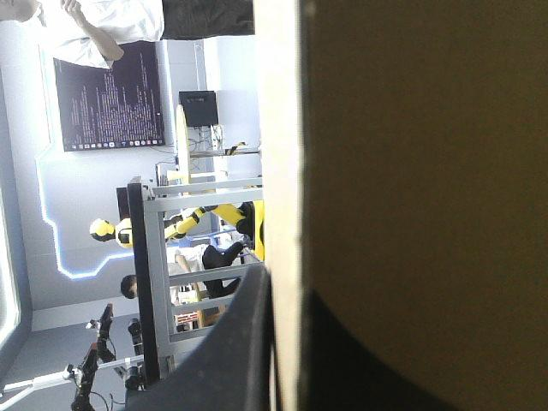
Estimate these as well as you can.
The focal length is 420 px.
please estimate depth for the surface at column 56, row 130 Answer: 419.8 centimeters.
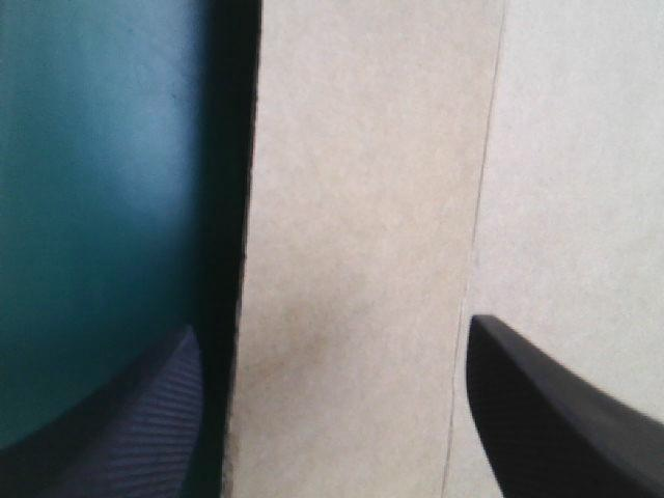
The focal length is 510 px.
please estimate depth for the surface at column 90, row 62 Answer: 11.1 centimeters.
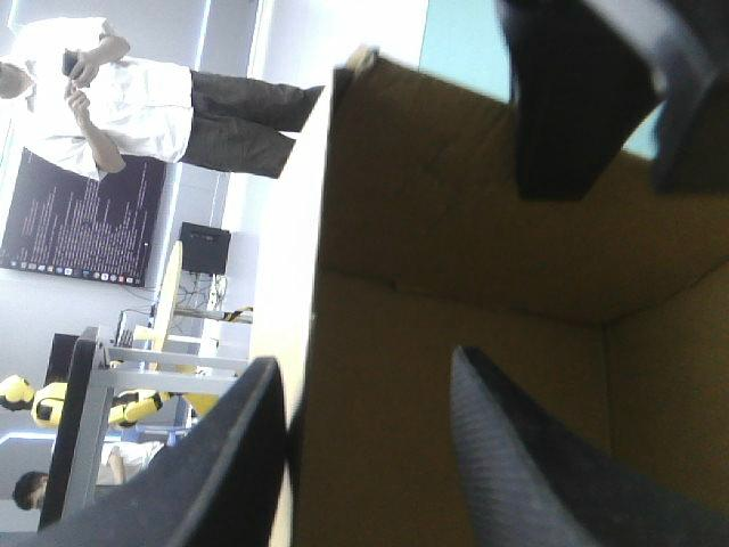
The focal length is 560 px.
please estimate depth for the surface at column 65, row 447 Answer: 131.0 centimeters.
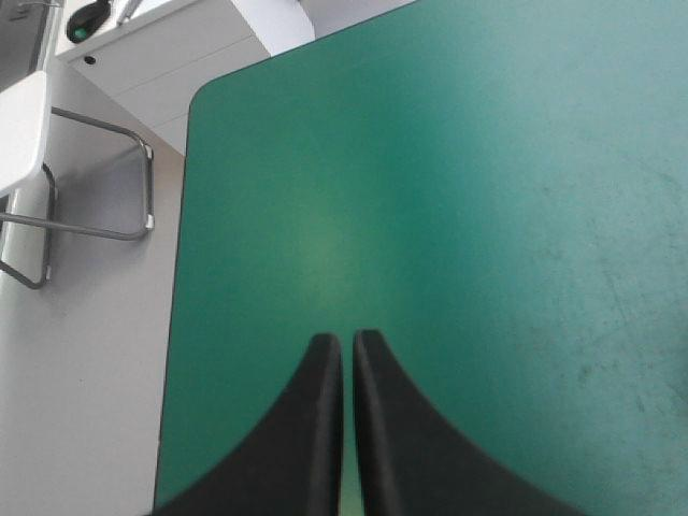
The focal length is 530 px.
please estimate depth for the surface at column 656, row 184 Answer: 32.7 centimeters.
